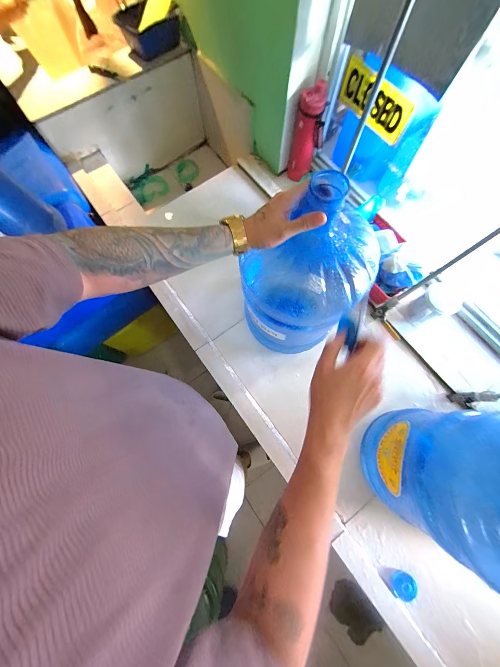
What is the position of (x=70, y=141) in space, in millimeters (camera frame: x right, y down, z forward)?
(-621, -663, 880)

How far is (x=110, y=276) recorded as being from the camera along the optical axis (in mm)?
328

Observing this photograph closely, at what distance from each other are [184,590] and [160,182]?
1.316m

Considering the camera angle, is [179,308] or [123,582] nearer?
[123,582]

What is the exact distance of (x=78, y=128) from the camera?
868 millimetres

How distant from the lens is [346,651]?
130.4cm

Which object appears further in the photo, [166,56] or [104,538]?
[166,56]

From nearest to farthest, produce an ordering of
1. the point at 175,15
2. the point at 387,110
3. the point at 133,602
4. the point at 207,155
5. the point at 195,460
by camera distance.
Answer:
the point at 133,602 → the point at 195,460 → the point at 387,110 → the point at 175,15 → the point at 207,155

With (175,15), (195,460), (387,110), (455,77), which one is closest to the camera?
(195,460)

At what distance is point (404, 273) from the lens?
713mm

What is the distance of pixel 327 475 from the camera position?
291mm

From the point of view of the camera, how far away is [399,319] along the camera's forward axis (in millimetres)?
787

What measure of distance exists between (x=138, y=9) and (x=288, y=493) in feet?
4.489

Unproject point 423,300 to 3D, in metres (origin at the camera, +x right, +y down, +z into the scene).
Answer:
(0.508, -0.096, 0.746)

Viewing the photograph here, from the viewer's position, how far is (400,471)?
0.505 meters

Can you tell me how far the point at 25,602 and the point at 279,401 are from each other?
0.634m

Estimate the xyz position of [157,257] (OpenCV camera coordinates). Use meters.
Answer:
(-0.126, -0.103, 0.345)

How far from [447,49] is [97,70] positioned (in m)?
0.971

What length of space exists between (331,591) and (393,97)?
1834 millimetres

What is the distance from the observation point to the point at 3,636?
12.0cm

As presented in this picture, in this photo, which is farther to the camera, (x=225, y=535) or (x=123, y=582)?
(x=225, y=535)

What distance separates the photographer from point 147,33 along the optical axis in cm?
80.8

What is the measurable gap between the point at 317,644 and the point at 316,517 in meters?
1.785
